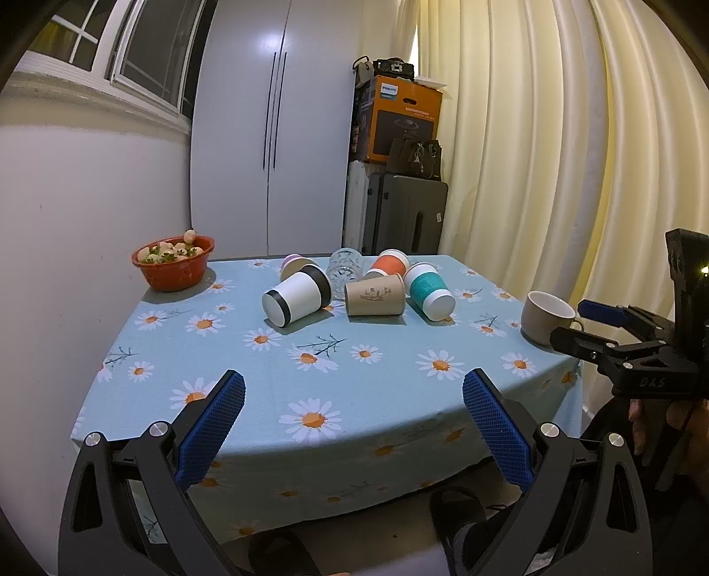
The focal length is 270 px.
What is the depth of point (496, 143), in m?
1.024
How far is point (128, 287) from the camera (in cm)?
72.5
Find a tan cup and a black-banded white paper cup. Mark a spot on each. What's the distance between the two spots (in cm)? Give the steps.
Tan cup: pixel (380, 294), depth ~ 41.8 cm
Black-banded white paper cup: pixel (304, 293), depth ~ 39.6 cm
Difference across the image ~ 11.3 cm
Depth difference = 41.8 - 39.6 = 2.2 cm
Total distance = sqrt(difference across the image**2 + depth difference**2) = sqrt(11.3**2 + 2.2**2) = 11.5 cm
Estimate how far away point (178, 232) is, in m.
1.298
